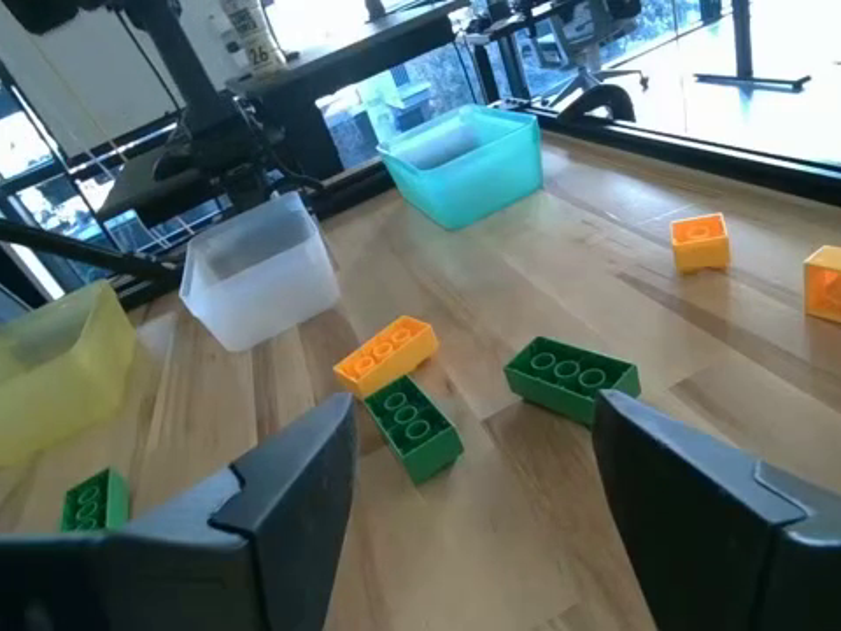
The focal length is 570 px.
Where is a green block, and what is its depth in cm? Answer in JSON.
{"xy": [554, 377], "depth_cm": 30.2}
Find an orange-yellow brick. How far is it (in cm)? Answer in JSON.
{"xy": [699, 233], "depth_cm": 35.8}
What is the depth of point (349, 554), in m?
0.274
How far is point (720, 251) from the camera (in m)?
0.349
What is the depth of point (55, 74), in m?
2.542
